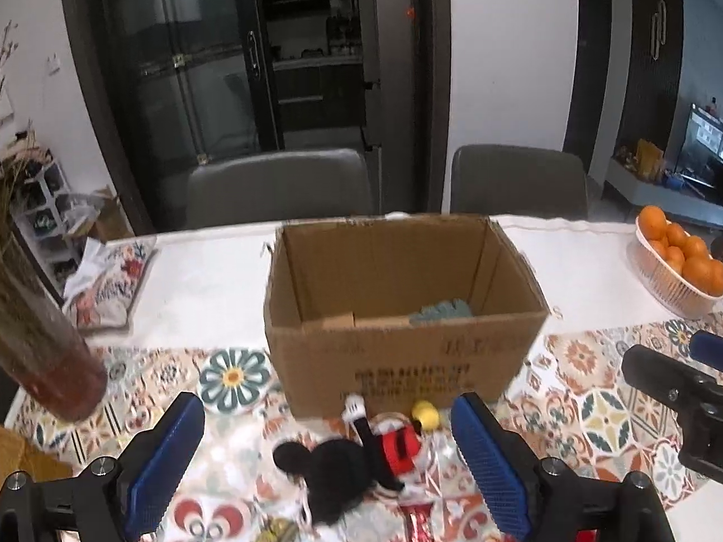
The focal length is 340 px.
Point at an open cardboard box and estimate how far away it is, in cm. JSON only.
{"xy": [404, 308], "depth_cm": 43.2}
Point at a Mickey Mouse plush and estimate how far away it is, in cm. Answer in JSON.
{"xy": [360, 460], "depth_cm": 27.0}
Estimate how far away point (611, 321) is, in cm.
39.9
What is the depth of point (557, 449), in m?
0.292
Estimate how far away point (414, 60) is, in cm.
120.5
